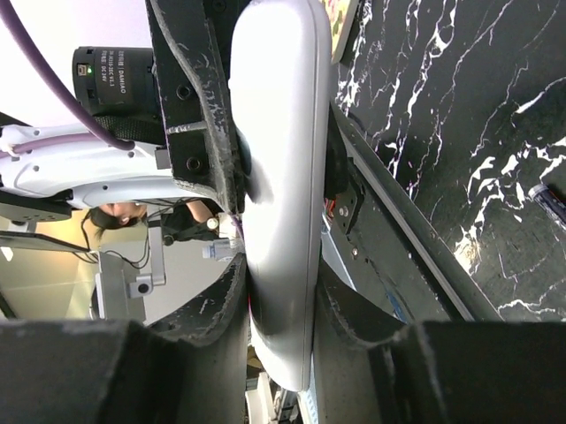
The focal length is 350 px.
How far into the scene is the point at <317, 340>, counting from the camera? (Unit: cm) 10.4 centimeters
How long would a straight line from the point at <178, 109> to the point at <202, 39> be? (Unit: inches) 1.5 inches
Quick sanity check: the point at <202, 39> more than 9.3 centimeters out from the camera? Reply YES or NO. YES
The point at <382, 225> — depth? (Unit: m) 0.387 meters
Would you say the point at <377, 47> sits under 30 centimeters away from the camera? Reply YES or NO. NO
